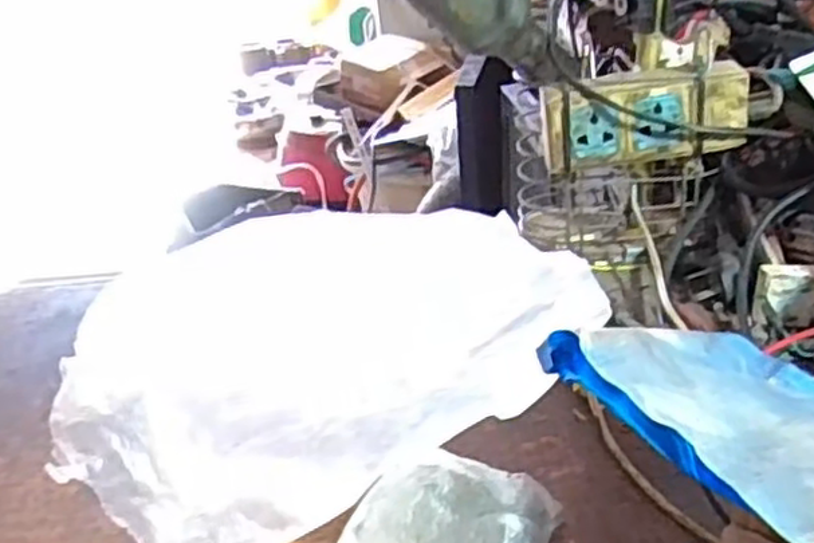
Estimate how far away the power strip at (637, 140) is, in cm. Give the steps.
Endpoints: (543, 128), (748, 103)
Actual size ≈ 13.9 cm
Size in pixels = √((748 - 543)² + (128 - 103)²) = 207 px
Focal length ≈ 870 px
Depth = focal length · actual size / size in pixels = 870 · 13.9 / 207 = 58.4 cm
